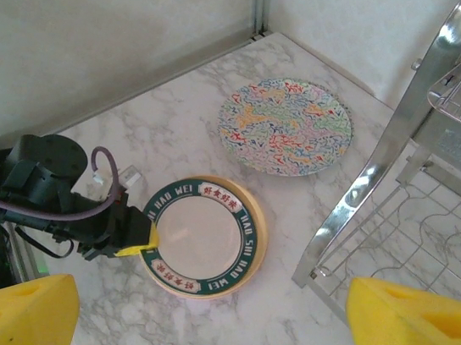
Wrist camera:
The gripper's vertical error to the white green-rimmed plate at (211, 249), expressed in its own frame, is 10 in down.
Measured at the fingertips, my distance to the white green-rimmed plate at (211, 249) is 17 in.
